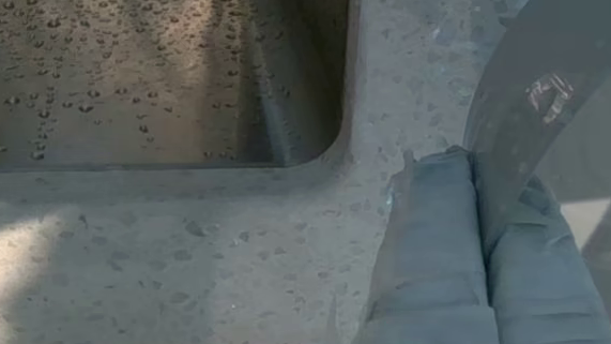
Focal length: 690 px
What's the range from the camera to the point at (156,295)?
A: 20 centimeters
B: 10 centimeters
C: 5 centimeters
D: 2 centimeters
A: 20 centimeters

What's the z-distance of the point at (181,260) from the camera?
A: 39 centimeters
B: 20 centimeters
B: 20 centimeters

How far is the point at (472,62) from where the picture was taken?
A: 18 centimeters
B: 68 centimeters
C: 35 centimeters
A: 18 centimeters

